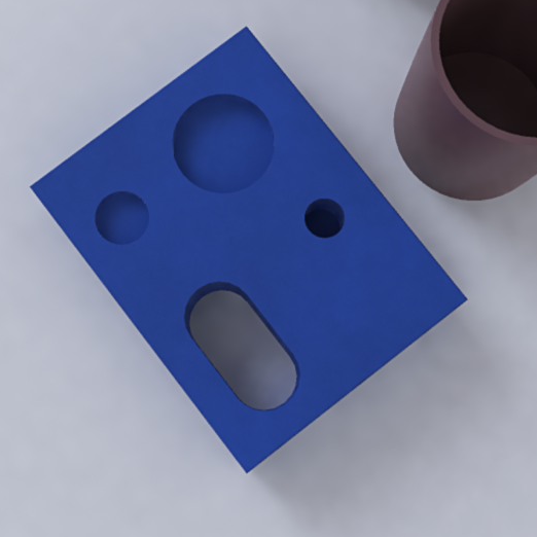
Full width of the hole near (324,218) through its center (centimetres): 1.2
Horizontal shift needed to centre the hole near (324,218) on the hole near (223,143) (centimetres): 3.9
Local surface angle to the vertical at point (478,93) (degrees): 90
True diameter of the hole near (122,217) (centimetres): 1.7
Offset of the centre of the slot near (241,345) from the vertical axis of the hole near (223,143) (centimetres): 6.3
